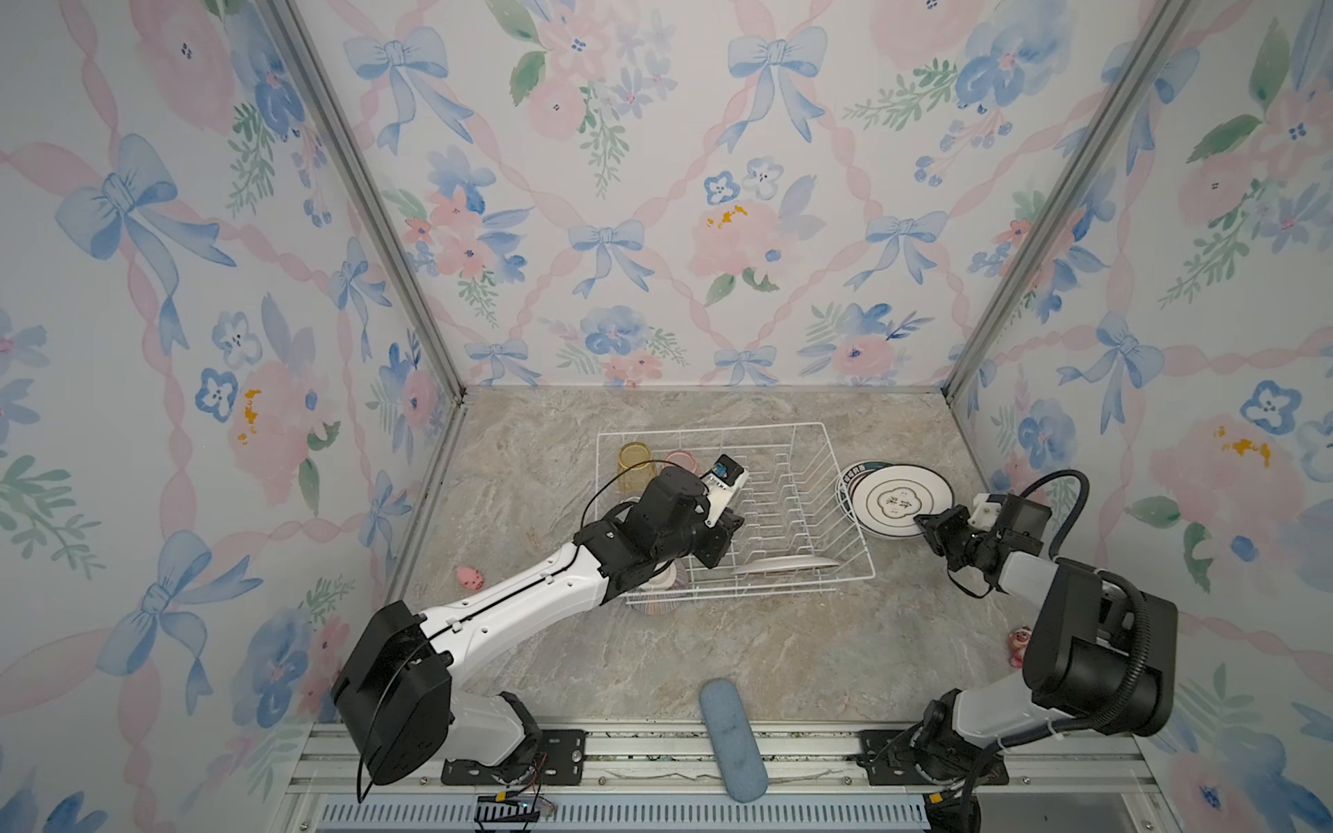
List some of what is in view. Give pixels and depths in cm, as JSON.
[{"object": "white plate in rack", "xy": [793, 561], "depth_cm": 81.8}, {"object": "pink translucent plastic cup", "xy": [680, 457], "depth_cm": 96.8}, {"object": "blue oval sponge", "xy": [726, 720], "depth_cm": 76.3}, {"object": "white wire dish rack", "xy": [802, 525], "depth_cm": 98.0}, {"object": "white ribbed bowl", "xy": [665, 579], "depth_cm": 85.3}, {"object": "yellow translucent plastic cup", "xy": [634, 454], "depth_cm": 98.8}]
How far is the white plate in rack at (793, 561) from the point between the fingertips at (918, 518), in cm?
29.4
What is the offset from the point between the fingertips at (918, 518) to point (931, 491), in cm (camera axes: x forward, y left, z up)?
2.6, -3.7, 4.6
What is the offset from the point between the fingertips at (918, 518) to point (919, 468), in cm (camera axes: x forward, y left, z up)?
5.3, -2.8, 8.8
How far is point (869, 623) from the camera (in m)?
0.88
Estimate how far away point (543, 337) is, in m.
1.15
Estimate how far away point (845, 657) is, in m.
0.85
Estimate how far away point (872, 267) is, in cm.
102.6
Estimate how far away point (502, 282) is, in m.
1.05
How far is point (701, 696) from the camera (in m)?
0.80
